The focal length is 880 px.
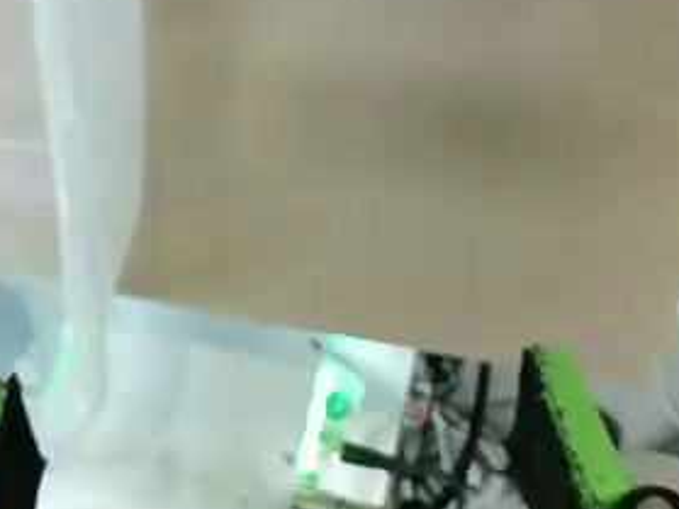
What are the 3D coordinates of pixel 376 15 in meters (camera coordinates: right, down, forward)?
(0.012, -0.072, 0.263)

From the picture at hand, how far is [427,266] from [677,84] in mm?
109

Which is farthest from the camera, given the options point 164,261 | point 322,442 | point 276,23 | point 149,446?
point 322,442

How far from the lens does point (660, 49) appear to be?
25.6 cm

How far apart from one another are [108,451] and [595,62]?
0.283 metres

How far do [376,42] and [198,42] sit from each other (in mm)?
57

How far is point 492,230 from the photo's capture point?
0.992 ft

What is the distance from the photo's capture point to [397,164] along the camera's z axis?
0.292m

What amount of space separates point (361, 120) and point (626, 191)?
0.093 metres

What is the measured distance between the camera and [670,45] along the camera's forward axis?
0.838ft

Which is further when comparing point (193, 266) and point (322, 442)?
point (322, 442)

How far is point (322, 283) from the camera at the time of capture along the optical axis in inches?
12.81

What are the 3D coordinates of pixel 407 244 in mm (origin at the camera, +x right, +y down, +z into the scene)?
(24, -3, 311)

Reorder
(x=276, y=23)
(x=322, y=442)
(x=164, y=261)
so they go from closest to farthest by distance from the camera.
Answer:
1. (x=276, y=23)
2. (x=164, y=261)
3. (x=322, y=442)

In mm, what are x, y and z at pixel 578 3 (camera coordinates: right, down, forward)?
(73, -74, 252)

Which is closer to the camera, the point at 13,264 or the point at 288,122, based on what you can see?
the point at 288,122

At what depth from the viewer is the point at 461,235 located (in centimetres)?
30.6

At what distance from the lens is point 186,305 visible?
0.341 m

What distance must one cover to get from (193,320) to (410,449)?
6.80 inches

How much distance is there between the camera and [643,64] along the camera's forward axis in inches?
10.25

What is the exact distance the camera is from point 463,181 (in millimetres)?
293

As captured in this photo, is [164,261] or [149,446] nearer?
[164,261]

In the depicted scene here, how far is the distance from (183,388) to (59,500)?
9.3cm
